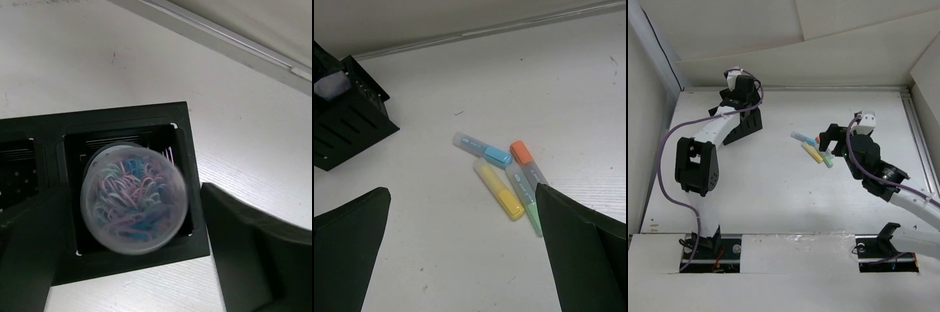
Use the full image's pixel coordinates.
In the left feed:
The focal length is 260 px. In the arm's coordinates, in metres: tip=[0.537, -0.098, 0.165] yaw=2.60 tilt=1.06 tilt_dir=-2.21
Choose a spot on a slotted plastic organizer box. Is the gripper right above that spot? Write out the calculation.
Slotted plastic organizer box: at (130, 120)
Spot straight below the gripper: (133, 187)
Offset right in the picture ≈ -0.001 m
Offset up in the picture ≈ 0.044 m
Picture right, in the arm's axes = (cos(yaw), sin(yaw)) = (cos(2.60), sin(2.60)) = (-0.857, 0.516)
Picture up, in the arm's axes = (-sin(yaw), cos(yaw)) = (-0.516, -0.857)
Move = offset right · picture right + offset up · picture up = -0.001 · (-0.857, 0.516) + 0.044 · (-0.516, -0.857) = (-0.022, -0.038) m
Goal = tip + move = (0.537, -0.098) + (-0.022, -0.038) = (0.515, -0.136) m
Length of the move = √((-0.022)² + (-0.038)²) = 0.044 m
Lined up (within 0.02 m)? 0.044 ≥ 0.02, so no
